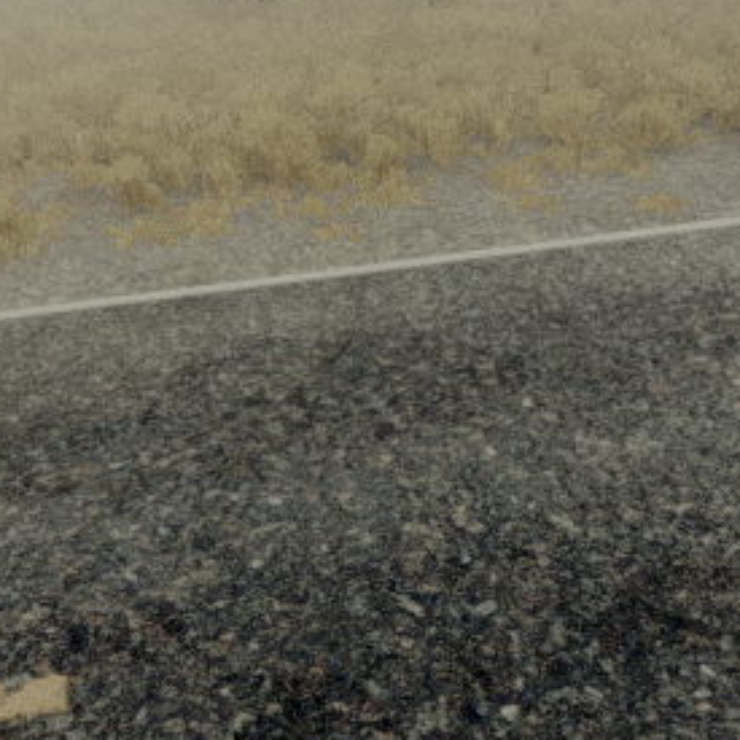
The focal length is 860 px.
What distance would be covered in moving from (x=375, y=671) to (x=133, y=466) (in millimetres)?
1811

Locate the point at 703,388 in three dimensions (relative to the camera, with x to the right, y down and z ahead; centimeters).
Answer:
(184, 13, 532)

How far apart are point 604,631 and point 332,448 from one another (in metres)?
1.67

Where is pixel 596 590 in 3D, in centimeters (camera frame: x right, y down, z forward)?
(95, 97, 393)

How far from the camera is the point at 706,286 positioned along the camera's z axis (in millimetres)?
6488

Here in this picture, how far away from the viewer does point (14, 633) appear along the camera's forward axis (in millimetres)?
3511

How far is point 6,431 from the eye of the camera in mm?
4780

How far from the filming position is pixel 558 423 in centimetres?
498

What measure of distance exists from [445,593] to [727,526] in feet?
4.63

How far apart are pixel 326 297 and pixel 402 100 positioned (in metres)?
5.76

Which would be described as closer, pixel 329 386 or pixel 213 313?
pixel 329 386

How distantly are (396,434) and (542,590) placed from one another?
1.28 metres

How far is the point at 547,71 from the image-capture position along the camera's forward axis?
12.0 metres

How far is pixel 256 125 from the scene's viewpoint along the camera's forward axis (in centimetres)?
902

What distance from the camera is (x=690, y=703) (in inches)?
137

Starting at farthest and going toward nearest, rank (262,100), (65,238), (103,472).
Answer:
(262,100), (65,238), (103,472)

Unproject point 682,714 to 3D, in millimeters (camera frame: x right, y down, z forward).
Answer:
(1138, 1304, 3429)

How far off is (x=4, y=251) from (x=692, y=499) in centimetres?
574

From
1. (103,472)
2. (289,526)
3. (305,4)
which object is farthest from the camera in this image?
(305,4)

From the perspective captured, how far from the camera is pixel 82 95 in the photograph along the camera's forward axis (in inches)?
410

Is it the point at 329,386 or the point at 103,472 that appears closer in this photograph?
the point at 103,472

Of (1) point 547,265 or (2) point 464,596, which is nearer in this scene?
(2) point 464,596

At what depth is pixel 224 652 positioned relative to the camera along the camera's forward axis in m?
3.50
